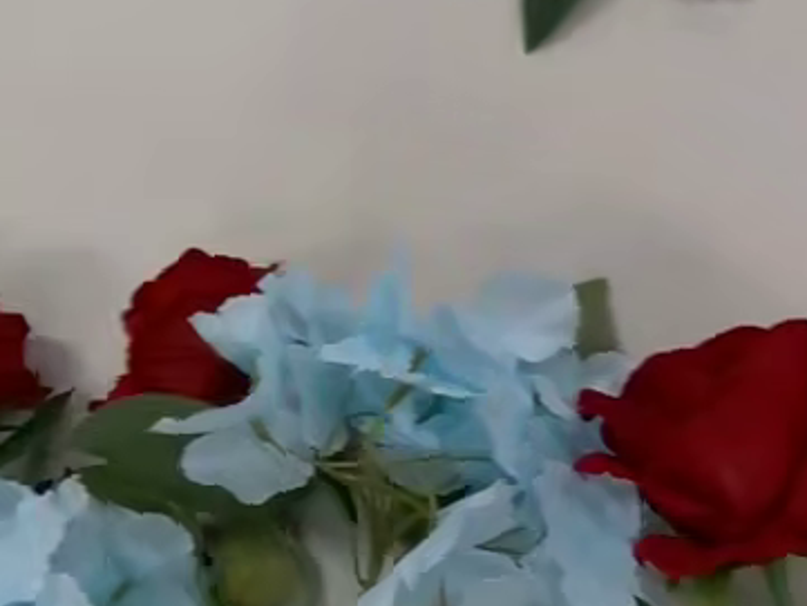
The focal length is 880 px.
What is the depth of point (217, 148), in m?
0.40
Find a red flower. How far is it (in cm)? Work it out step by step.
Position in the image: (736, 446)
Endpoints: (709, 342), (781, 558)
Size in pixels = √((781 − 709)² + (558 − 342)²) = 228 px
Real size ≈ 6.3 cm
Distance from the camera = focal length × real size ÷ size in pixels = 880 × 6.3 ÷ 228 = 24.3 cm
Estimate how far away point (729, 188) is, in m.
0.31
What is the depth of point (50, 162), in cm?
43.8
